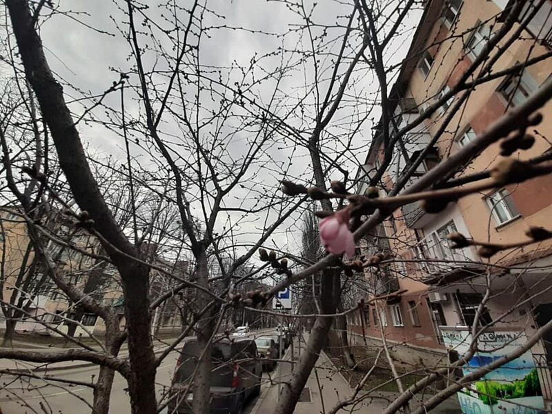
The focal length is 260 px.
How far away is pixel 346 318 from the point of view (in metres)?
15.0

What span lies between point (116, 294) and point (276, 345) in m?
10.4

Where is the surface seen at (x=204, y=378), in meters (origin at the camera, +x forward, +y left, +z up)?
(2.40, 0.65, -1.57)

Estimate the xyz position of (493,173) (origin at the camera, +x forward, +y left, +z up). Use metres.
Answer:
(0.43, -0.35, 0.05)

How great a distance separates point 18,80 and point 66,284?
6.56 feet

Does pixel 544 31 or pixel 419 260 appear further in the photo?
pixel 544 31

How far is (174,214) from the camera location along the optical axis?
593cm

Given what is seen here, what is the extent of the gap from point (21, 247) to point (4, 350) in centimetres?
1749

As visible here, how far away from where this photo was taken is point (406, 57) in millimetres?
2555

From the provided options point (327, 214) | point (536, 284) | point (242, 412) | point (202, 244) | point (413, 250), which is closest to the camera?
point (327, 214)

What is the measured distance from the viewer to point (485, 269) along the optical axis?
249 centimetres

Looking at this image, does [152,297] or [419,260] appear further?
[152,297]

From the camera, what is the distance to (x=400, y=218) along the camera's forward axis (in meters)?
3.86

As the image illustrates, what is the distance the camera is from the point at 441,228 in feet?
36.7

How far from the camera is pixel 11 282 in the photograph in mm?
11617

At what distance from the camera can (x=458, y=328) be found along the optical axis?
211 inches

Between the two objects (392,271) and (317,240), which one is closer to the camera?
(392,271)

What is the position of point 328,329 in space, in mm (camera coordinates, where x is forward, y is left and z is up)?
(2139, -425, -999)

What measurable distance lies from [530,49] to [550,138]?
6.45 metres

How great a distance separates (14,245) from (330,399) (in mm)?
19009

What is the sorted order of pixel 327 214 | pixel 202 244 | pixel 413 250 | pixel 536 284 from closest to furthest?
pixel 327 214
pixel 536 284
pixel 202 244
pixel 413 250

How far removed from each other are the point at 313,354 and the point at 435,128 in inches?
359

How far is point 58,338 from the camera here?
1912 centimetres
